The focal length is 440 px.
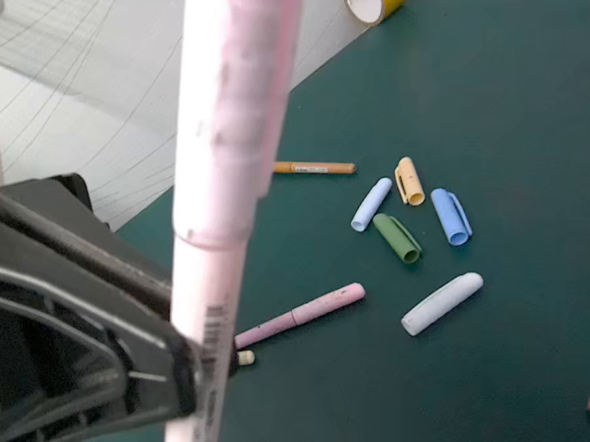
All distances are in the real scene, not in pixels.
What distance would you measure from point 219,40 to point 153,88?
25.32 inches

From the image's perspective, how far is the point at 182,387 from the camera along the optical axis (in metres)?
0.07

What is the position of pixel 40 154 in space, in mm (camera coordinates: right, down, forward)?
(-365, -94, 583)

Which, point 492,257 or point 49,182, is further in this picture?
point 492,257

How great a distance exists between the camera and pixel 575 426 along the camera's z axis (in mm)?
262

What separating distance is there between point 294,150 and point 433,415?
366 mm

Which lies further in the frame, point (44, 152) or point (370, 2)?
point (370, 2)

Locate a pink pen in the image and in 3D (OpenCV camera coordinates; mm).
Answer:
(210, 317), at (-15, 16, 74)

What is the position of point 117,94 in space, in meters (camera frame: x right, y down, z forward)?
(-0.260, -0.175, 0.621)

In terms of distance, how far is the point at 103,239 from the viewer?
0.331 ft

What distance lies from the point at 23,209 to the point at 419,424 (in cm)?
26.1

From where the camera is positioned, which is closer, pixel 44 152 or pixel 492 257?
pixel 492 257

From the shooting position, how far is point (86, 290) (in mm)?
80

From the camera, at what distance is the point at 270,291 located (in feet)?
1.36

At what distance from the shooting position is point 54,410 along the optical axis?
3.38 inches

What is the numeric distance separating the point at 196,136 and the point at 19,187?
83mm

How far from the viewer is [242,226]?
2.72 inches

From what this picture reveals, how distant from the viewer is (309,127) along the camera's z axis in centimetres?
61.5
